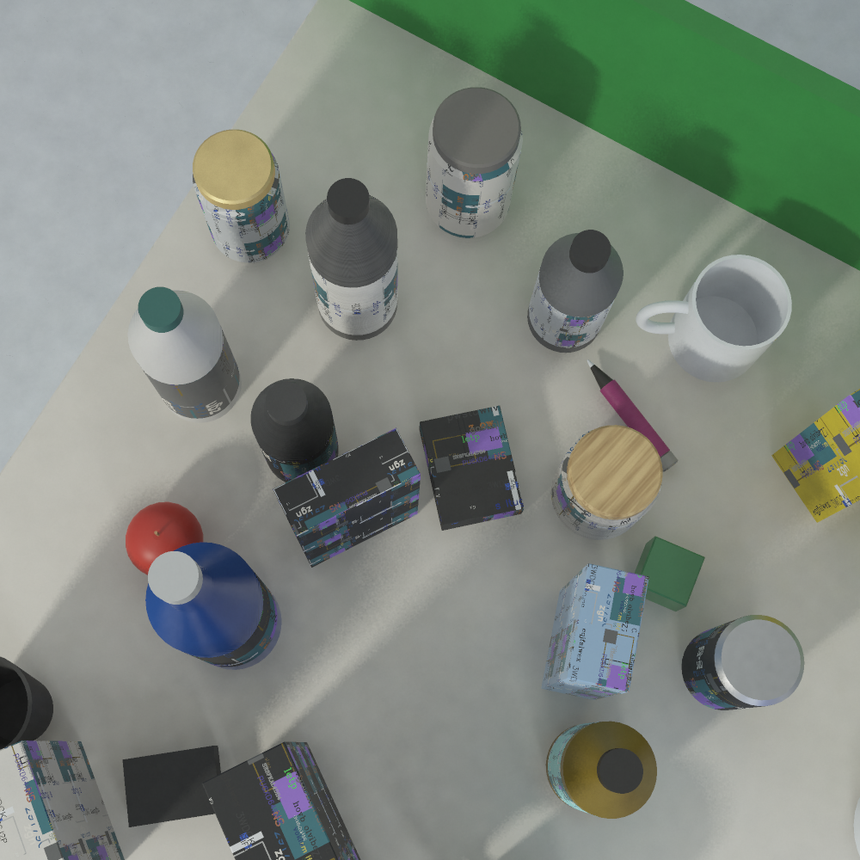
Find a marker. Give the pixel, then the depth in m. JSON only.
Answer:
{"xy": [631, 414], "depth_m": 1.095}

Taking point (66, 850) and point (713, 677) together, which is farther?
point (713, 677)

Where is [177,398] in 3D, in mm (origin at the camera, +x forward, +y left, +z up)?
(1025, 199, 25)

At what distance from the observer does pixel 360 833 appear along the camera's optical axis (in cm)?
102.5

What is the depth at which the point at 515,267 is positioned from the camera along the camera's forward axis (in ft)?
3.74

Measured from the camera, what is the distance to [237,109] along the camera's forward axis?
7.032 ft

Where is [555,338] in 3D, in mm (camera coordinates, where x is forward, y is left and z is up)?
(1092, -105, 77)

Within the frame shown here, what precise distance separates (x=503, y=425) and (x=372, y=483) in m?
0.19

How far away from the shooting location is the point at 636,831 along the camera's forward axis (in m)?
1.03

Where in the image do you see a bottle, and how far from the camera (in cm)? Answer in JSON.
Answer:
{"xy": [185, 354], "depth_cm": 95.1}

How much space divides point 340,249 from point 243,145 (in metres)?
0.14

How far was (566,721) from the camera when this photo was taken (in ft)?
3.44

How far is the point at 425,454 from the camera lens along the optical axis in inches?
43.00

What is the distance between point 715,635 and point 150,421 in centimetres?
49.6

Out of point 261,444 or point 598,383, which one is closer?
point 261,444

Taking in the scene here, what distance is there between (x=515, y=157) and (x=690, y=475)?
1.001 feet

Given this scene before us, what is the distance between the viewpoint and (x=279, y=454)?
982 millimetres

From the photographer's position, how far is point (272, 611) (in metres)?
0.98

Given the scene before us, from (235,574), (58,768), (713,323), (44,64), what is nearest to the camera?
(235,574)
